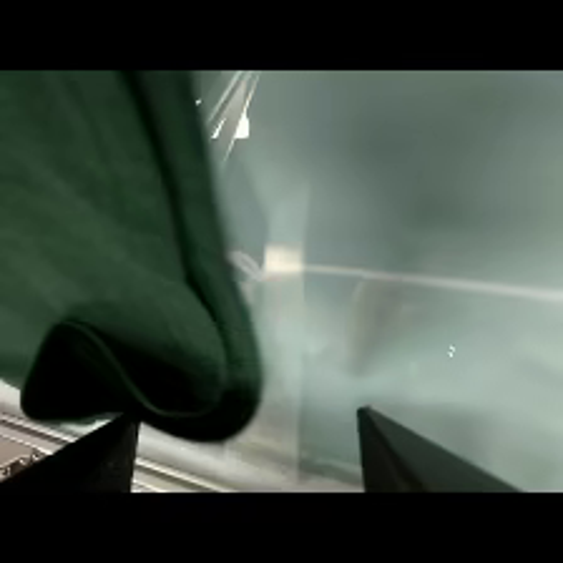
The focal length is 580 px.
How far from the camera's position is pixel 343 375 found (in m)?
0.21

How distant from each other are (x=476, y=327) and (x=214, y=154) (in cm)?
8.6

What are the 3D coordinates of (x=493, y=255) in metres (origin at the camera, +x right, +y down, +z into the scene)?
(0.058, -0.013, 0.134)

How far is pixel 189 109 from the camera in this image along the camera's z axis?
12.9cm

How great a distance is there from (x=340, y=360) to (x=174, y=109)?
109 millimetres

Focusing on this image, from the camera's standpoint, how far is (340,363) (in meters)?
0.20

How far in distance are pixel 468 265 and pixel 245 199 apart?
0.189 ft

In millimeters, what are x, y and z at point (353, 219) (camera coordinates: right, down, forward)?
(27, -23, 141)

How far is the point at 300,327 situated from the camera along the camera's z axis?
0.637 ft

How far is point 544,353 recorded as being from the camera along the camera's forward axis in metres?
0.16

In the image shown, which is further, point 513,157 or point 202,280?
point 202,280

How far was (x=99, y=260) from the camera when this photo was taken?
0.667 ft

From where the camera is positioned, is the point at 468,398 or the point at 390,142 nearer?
the point at 390,142

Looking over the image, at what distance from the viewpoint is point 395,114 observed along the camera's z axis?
112 millimetres

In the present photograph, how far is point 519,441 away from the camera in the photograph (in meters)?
0.21

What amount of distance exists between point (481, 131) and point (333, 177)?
3.3 centimetres

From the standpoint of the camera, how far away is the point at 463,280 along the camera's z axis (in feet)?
0.48

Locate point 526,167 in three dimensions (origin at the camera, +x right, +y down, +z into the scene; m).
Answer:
(0.054, -0.028, 0.112)

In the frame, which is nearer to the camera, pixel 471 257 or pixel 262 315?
pixel 471 257

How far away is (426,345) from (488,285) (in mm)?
38

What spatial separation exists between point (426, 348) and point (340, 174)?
0.239ft
